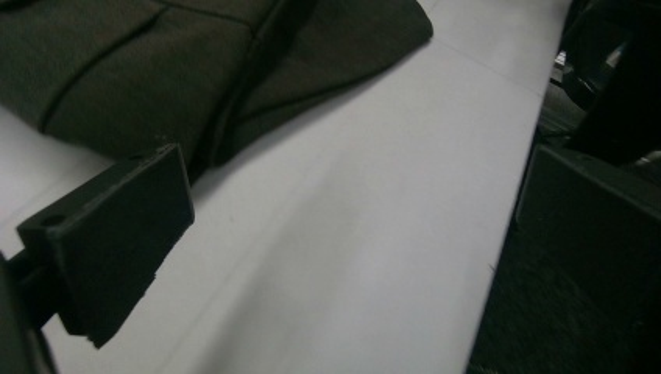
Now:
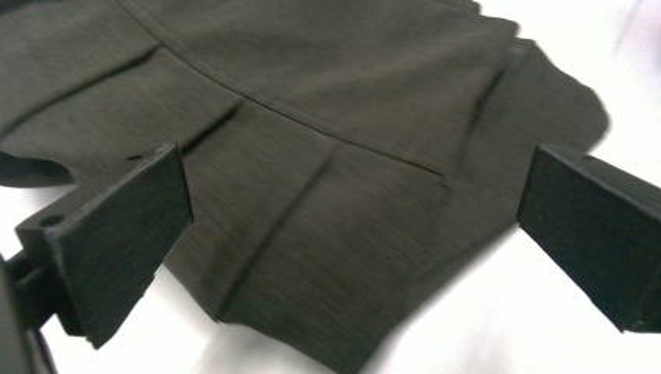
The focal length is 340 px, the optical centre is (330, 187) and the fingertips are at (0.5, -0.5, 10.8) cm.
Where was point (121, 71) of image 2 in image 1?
out of view
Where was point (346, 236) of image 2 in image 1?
[162, 64]
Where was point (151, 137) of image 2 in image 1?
out of view
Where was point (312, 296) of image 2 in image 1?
[129, 110]
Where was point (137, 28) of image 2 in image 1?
out of view
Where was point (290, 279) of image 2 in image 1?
[110, 99]
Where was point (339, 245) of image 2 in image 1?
[154, 70]
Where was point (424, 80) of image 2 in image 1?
out of view
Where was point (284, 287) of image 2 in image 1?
[103, 104]
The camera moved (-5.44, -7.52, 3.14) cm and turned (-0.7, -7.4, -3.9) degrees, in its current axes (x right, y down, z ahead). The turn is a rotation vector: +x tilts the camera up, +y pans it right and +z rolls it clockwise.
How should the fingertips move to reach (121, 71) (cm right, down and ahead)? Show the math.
Same point in image 1: out of view, so can't triangulate
Depth by eye ≈ 15.3 cm
Right of the camera = (x - centre x) * depth / focal length = (121 - 330) * 15.3 / 340 = -9.4 cm
Down from the camera = (y - centre y) * depth / focal length = (71 - 187) * 15.3 / 340 = -5.2 cm
From the fingertips = (right, down, depth) - fingertips = (-9.4, -5.2, 15.3) - (0.5, -0.5, 10.8) = (-9.9, -4.7, 4.5) cm
Would the fingertips close on that exact spot? no
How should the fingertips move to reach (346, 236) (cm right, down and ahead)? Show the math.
Same point in image 1: (162, 64)
Lens distortion: small
Corrected for the turn = (162, 64) rotated by (0.7, 7.4, 3.9) degrees = (221, 57)
Parallax in y = 57 - 236 = -179 px
Pixels from centre = 57 - 187 = -130 px
Depth = (focal length * move down - pixels from centre * move ahead) / parallax = (340 * (-7.52) - (-130) * 3.14) / (-179) = (-2556.8 - (-408.2)) / (-179) = -2148.6 / (-179) = 12.0 cm
Right of the camera = (x - centre x) * depth / focal length = (346 - 330) * 12.0 / 340 = 0.6 cm
Down from the camera = (y - centre y) * depth / focal length = (236 - 187) * 12.0 / 340 = 1.7 cm
From the fingertips = (right, down, depth) - fingertips = (0.6, 1.7, 12.0) - (0.5, -0.5, 10.8) = (0.1, 2.2, 1.2) cm
Would the fingertips close on that exact spot? no
